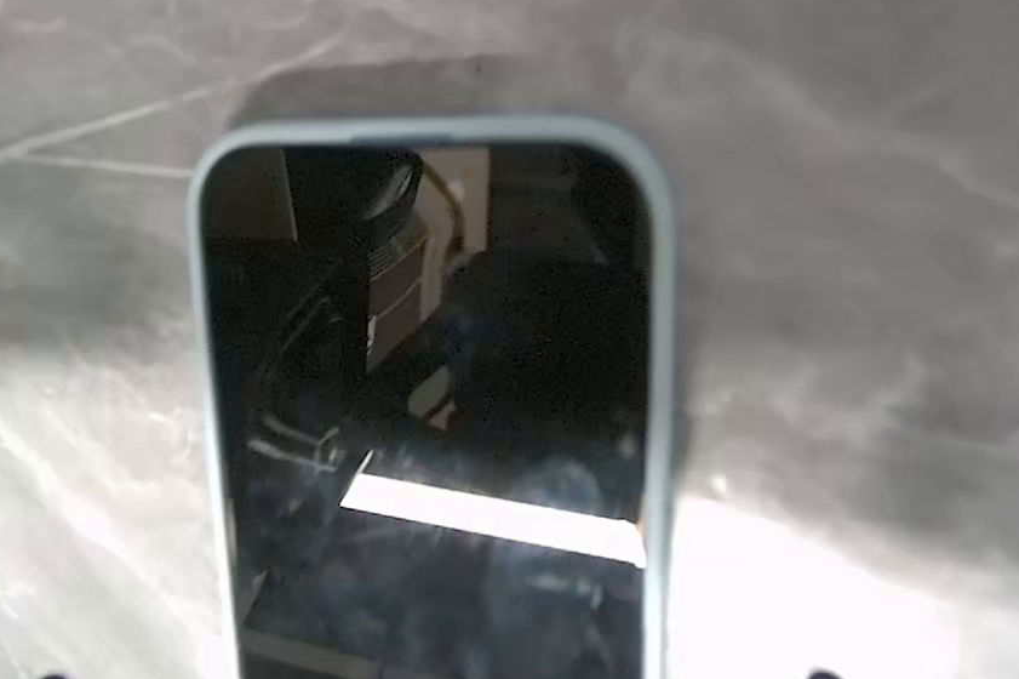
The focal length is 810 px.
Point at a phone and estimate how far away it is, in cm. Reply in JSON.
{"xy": [429, 267], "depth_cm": 12.8}
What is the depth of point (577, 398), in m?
0.125
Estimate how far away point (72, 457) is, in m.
0.160
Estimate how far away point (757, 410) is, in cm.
11.9
